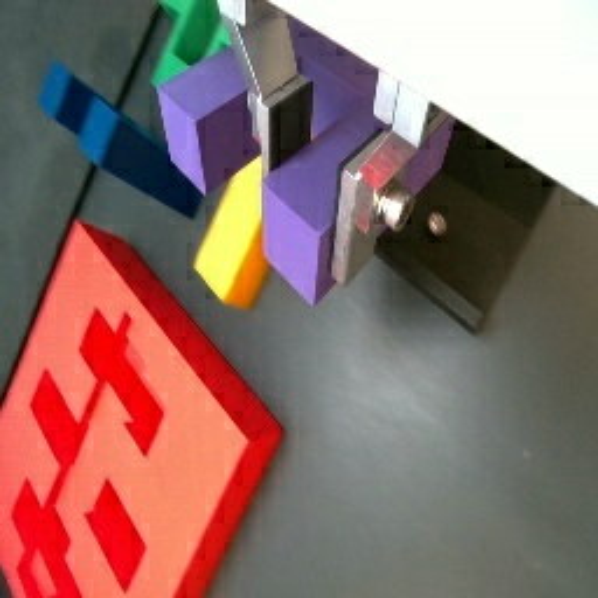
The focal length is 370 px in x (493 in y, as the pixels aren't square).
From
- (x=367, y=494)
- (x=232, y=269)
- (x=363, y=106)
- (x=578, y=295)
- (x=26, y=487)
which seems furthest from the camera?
(x=26, y=487)

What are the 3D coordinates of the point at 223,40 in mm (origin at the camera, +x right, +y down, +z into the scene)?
(-58, -165, 306)

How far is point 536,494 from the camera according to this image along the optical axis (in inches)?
8.17

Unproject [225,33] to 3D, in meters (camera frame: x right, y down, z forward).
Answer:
(-0.056, -0.169, 0.305)

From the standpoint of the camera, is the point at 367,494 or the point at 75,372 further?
the point at 75,372

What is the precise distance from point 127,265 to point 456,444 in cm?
28.5

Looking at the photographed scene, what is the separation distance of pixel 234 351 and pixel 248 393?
3.4 centimetres

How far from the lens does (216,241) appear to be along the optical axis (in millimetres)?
279

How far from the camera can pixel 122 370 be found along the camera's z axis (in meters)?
0.332

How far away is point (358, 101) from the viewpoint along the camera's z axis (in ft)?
0.584

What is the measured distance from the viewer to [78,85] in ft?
0.939

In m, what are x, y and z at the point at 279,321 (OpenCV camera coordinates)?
(-0.010, 0.012, 0.291)

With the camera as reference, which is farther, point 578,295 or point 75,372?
point 75,372

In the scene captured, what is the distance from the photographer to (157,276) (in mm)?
353

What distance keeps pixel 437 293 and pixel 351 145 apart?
8.3cm

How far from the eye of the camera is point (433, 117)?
0.336 feet

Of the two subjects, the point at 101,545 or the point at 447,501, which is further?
the point at 101,545

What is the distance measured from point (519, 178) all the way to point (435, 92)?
0.171 m

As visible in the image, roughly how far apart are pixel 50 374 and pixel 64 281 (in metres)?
0.073

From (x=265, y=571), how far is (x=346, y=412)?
112 millimetres

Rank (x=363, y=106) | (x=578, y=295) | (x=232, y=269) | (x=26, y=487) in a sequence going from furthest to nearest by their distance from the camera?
1. (x=26, y=487)
2. (x=232, y=269)
3. (x=578, y=295)
4. (x=363, y=106)

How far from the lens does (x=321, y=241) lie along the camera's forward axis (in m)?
0.133

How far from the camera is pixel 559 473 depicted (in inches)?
8.03
